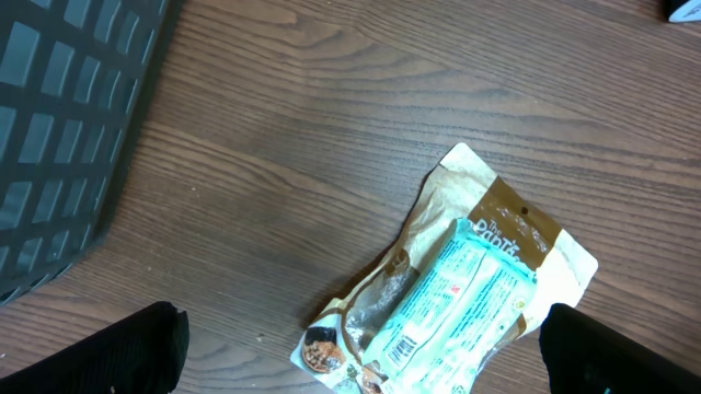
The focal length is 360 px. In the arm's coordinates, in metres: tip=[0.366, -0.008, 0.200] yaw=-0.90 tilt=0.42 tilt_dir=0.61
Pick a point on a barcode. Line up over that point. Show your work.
Barcode: at (402, 350)
Spot straight below the gripper: (343, 228)
Gap right in the picture ≈ 0.044 m
Gap up in the picture ≈ -0.082 m
Picture right, in the arm's axes = (cos(yaw), sin(yaw)) = (cos(-0.90), sin(-0.90)) = (0.622, -0.783)
Picture up, in the arm's axes = (-sin(yaw), cos(yaw)) = (0.783, 0.622)
Move = gap right × picture right + gap up × picture up = 0.044 × (0.622, -0.783) + (-0.082) × (0.783, 0.622) = (-0.037, -0.085) m
Goal = tip + move = (0.366, -0.008) + (-0.037, -0.085) = (0.329, -0.093) m
Distance to move = √((-0.037)² + (-0.085)²) = 0.093 m
Already lined up (within 0.02 m)? 0.093 ≥ 0.02, so no
